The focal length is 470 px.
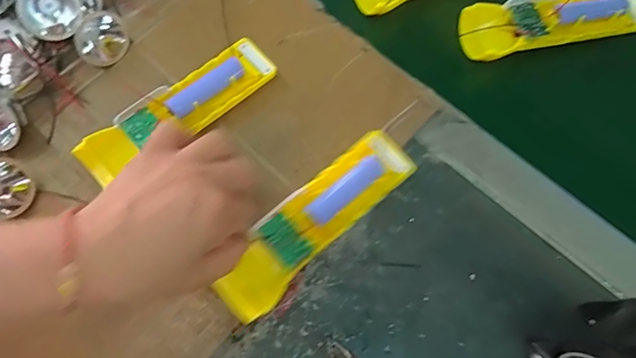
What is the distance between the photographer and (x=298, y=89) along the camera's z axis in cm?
38.5

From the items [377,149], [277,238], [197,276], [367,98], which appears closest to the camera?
[197,276]

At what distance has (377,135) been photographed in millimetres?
354

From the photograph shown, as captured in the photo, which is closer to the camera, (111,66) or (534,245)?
(534,245)

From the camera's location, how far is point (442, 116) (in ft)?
1.239

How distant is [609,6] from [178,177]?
1.191 ft

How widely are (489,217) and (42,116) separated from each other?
14.35 inches

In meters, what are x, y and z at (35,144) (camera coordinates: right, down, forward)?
(-0.225, -0.027, 0.370)

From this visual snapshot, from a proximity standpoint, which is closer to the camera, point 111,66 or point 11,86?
point 11,86

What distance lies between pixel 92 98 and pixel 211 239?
214 millimetres

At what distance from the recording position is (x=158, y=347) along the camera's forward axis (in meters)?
0.330

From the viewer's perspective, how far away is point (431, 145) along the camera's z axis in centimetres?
37.5

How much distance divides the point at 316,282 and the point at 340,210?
6.2 centimetres

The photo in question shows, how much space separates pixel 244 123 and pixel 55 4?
0.183 metres

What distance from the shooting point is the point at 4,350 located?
0.320m

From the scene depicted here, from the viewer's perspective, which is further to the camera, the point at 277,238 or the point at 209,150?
the point at 277,238

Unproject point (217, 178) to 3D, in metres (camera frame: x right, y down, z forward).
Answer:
(-0.057, 0.000, 0.266)

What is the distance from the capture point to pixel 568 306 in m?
0.332

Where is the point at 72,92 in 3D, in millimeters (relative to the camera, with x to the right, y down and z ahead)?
(-204, -72, 387)

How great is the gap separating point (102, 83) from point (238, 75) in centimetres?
12.1

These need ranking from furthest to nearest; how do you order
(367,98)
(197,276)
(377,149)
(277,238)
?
(367,98)
(377,149)
(277,238)
(197,276)

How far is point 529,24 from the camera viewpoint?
14.91 inches

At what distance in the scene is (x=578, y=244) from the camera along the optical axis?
0.349 meters
